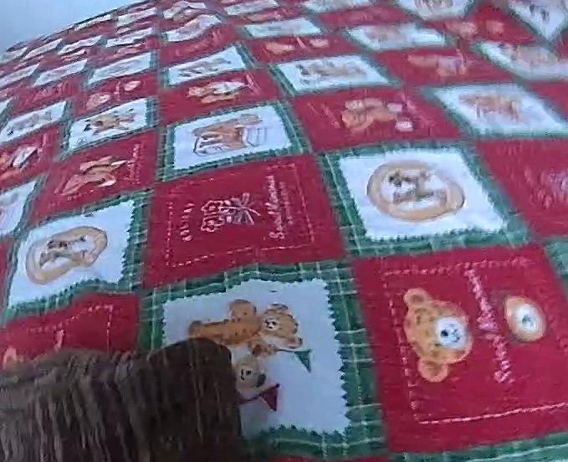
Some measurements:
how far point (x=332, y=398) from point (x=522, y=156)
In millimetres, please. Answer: Roughly 203 mm in a straight line.
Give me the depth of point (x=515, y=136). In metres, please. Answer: It's 0.308 m away.
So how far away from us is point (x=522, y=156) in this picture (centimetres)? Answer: Maybe 28.9 cm.
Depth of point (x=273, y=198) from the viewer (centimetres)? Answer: I'd estimate 27.5 cm.
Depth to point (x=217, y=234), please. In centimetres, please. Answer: Roughly 25.7 cm from the viewpoint.
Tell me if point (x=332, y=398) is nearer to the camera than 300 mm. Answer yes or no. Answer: yes
